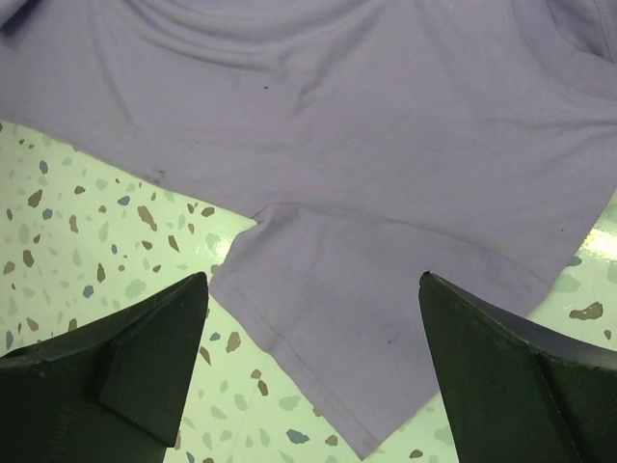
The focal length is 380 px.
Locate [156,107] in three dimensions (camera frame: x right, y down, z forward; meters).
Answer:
(-0.150, -0.122, 0.354)

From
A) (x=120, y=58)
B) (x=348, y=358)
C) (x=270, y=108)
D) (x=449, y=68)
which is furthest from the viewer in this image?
(x=120, y=58)

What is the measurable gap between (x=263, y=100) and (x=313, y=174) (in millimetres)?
78

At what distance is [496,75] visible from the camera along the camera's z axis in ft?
0.84

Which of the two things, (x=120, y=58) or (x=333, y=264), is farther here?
(x=120, y=58)

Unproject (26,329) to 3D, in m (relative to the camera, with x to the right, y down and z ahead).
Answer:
(-0.323, 0.103, 0.418)

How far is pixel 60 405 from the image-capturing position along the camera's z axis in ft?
0.21

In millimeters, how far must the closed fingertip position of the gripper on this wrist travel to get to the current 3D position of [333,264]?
149

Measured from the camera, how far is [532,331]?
8.8cm

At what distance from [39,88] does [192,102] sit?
0.20m

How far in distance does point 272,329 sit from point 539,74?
26.8 centimetres

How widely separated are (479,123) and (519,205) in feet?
0.20

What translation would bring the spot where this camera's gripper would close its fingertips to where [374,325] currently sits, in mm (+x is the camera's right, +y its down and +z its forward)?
(45, 49, 138)

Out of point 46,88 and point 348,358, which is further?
point 46,88

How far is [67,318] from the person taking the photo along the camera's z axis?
397mm

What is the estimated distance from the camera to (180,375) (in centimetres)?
11.9

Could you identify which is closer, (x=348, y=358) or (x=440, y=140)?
(x=440, y=140)

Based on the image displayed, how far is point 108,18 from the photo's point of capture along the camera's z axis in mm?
373

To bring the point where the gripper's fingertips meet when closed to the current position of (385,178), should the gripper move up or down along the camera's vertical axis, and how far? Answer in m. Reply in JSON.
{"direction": "up", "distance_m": 0.061}

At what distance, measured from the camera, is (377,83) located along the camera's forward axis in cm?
28.4

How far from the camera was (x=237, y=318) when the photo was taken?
1.066 feet

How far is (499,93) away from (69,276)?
431mm

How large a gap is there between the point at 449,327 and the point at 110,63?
0.41 meters

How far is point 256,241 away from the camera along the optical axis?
0.32 meters

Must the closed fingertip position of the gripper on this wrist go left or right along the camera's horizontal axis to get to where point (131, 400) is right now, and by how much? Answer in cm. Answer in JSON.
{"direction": "left", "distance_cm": 4.2}

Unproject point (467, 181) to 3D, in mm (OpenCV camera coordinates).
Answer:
(105, -39, 264)

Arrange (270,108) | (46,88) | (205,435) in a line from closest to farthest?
(270,108), (205,435), (46,88)
